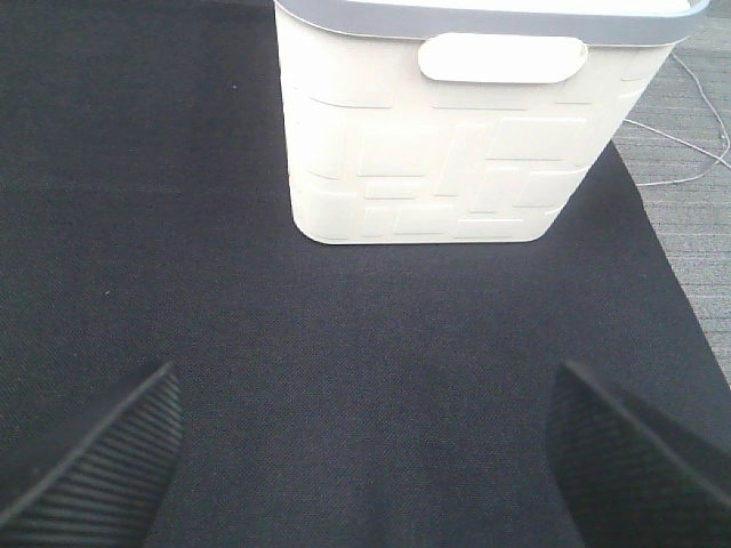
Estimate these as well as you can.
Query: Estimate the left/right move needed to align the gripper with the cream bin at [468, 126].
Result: 67 mm right, approximately.
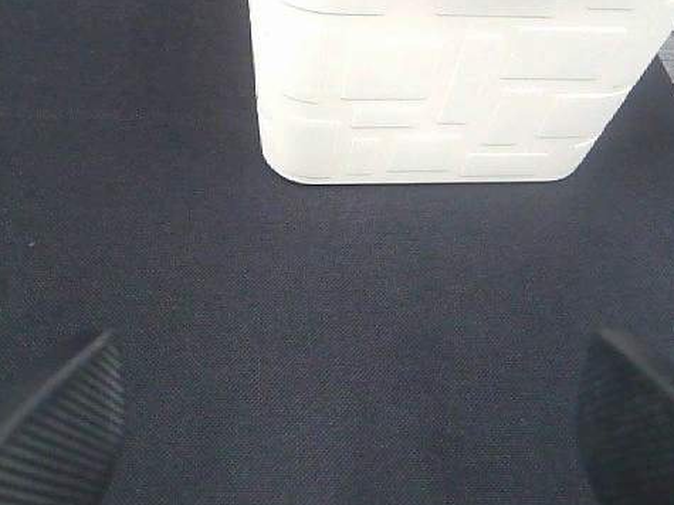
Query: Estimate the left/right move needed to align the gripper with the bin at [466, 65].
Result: 63 mm right, approximately.
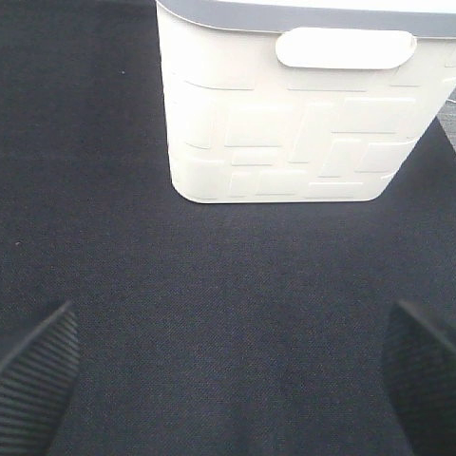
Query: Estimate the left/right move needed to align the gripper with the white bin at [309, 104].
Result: 61 mm right, approximately.
